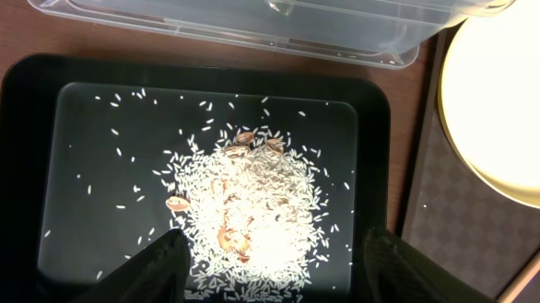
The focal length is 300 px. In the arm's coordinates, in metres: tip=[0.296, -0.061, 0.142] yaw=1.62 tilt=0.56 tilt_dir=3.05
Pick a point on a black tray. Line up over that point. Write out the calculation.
Black tray: at (12, 281)
Going straight down, the gripper lands at: (257, 197)
Gap right in the image ≈ -0.175 m
Gap up in the image ≈ -0.058 m
Image right, in the arm's axes = (cos(yaw), sin(yaw)) = (cos(1.62), sin(1.62)) = (-0.049, 0.999)
Image up, in the arm's axes = (-sin(yaw), cos(yaw)) = (-0.999, -0.049)
Move = gap right × image right + gap up × image up = -0.175 × (-0.049, 0.999) + (-0.058) × (-0.999, -0.049) = (0.067, -0.172) m
Goal = tip + move = (0.296, -0.061) + (0.067, -0.172) = (0.363, -0.233) m
Distance to move = √(0.067² + (-0.172)²) = 0.185 m
Lined up before the move (within 0.02 m)? 0.185 ≥ 0.02, so no
